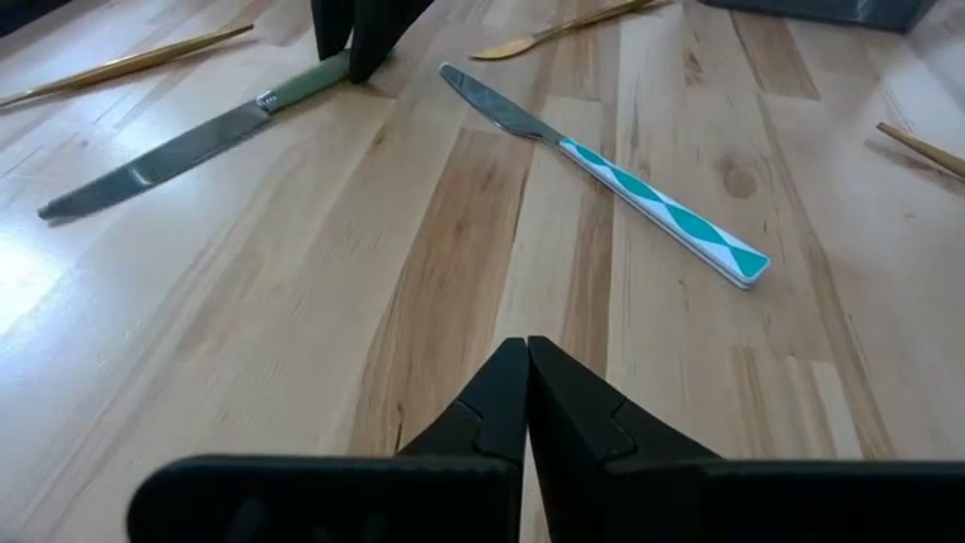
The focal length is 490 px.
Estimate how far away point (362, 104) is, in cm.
29.1
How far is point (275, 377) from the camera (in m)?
0.174
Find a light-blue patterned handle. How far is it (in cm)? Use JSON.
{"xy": [735, 258], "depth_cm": 20.9}
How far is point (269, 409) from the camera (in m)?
0.166
